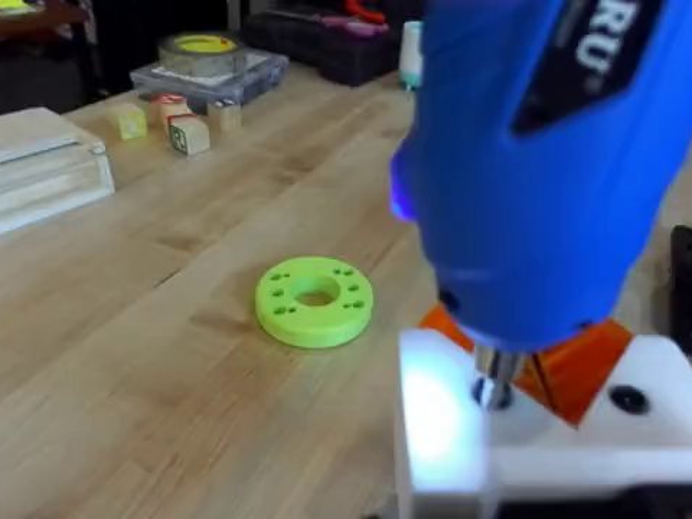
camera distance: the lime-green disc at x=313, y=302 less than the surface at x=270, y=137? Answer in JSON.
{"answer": true}
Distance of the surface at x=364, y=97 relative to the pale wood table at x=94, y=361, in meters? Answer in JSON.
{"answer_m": 0.562}
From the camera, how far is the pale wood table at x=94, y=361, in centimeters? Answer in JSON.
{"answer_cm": 35.6}
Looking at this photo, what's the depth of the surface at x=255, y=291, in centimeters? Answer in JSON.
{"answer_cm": 39.3}
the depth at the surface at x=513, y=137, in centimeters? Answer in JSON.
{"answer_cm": 6.6}
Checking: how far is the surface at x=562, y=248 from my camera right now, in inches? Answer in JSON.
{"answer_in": 2.7}
